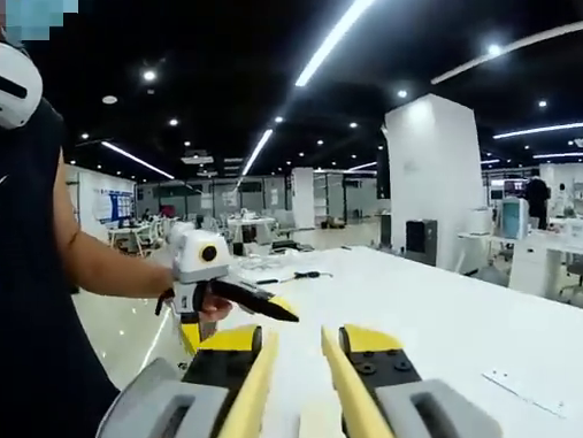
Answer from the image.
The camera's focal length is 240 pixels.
Ranking the spot at column 223, row 271 and the spot at column 355, row 29 by distance from the camera, which comes out farther?
Answer: The spot at column 355, row 29.
Distance of the spot at column 462, row 389 from the lens?
Answer: 0.33 m.
Which is further into the scene, the spot at column 304, row 179 or the spot at column 146, row 94?
Answer: The spot at column 304, row 179.
how far away is the spot at column 334, row 53 from the camera in this shot
Answer: 2.18 m.
the camera and the spot at column 416, row 229 more than 4.6 m apart?
Answer: No.
Measure how far the spot at column 334, row 53 and the spot at column 462, row 389 are from each other.
Answer: 2.87 m.
